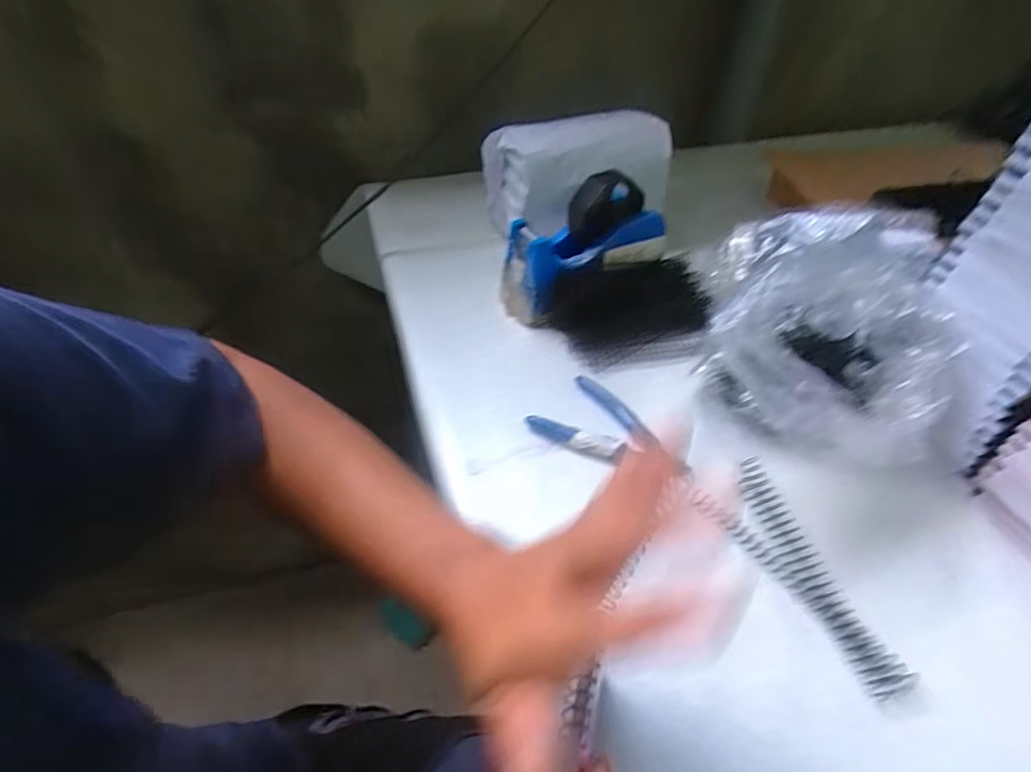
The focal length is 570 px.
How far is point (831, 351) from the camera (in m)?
0.379
